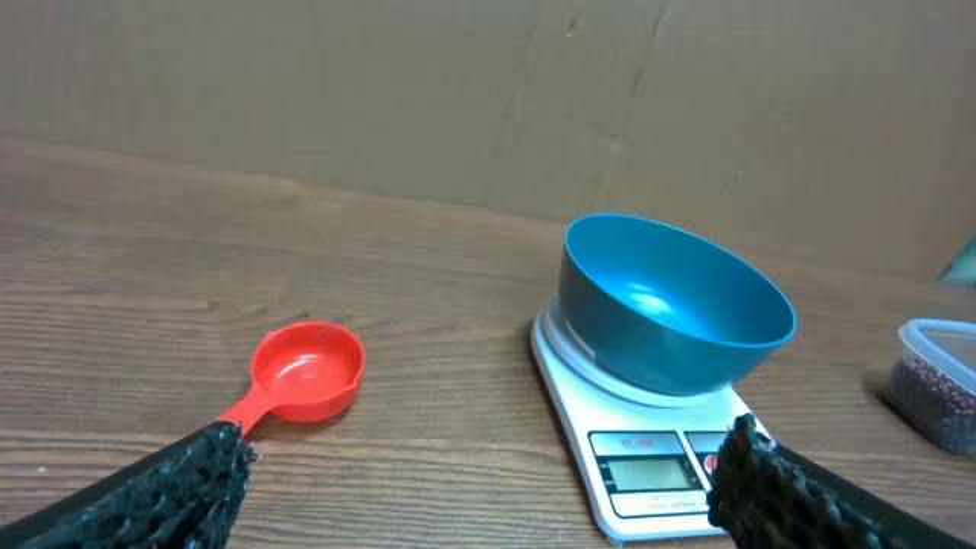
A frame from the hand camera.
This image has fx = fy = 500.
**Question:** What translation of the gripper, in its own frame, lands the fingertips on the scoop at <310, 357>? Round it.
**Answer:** left by 11 centimetres, down by 11 centimetres and forward by 19 centimetres

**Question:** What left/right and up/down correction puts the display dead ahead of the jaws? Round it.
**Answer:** right by 9 centimetres and down by 16 centimetres

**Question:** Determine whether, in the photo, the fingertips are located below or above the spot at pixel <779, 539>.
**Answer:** above

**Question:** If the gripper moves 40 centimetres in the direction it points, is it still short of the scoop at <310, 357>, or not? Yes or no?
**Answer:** no

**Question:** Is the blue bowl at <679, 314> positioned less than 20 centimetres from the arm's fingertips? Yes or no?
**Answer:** no

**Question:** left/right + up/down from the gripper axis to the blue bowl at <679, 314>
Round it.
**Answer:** right by 16 centimetres and down by 14 centimetres

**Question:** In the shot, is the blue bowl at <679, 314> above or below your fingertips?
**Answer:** above

